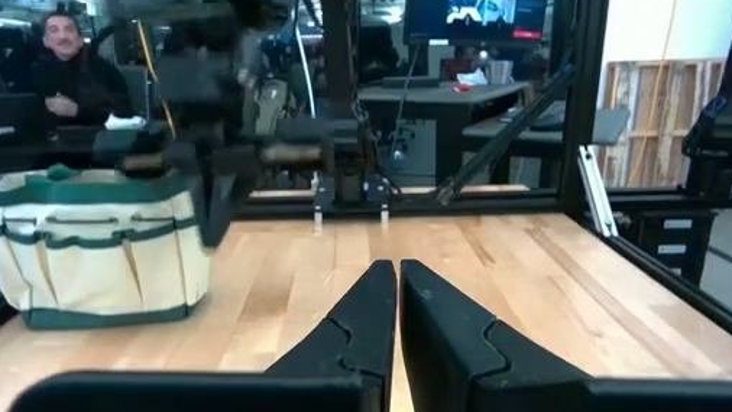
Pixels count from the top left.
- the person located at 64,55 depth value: 211.4cm
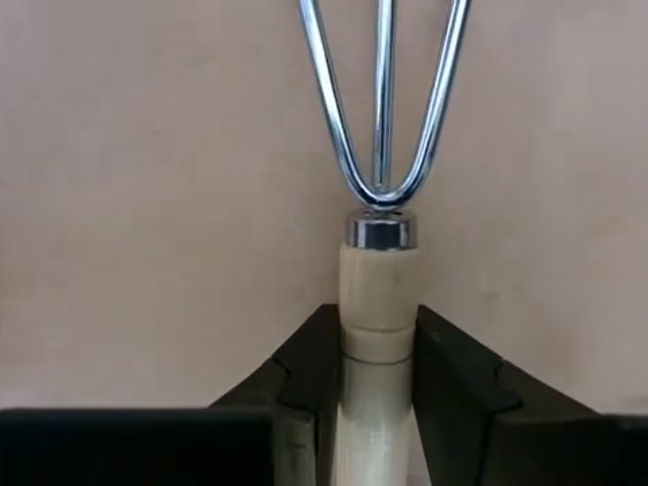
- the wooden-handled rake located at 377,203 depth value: 9.4cm
